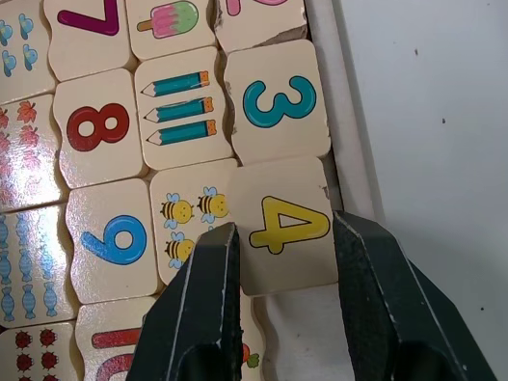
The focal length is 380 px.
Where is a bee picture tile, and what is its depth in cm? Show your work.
Position in the image: (29, 244)
Edge pixels: (24, 211), (37, 323)
Span in the image = sqrt((37 - 24)^2 + (323 - 211)^2) = 113 px
Real span: about 3.6 cm
Distance = focal length * real span / span in the image = 380 * 3.6 / 113 = 12.1 cm
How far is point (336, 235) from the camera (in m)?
0.096
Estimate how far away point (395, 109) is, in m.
0.108
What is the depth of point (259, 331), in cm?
10.6
